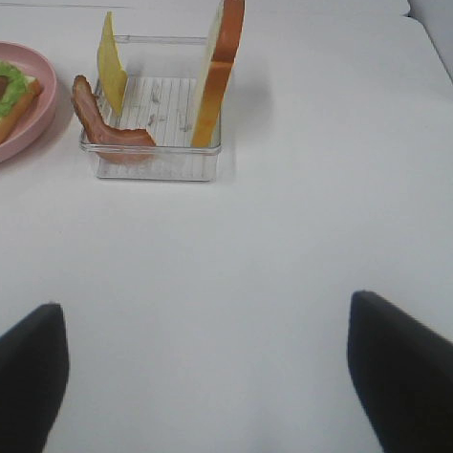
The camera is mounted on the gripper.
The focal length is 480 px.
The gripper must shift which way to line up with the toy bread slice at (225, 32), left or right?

right

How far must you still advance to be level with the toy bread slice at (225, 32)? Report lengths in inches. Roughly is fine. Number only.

13

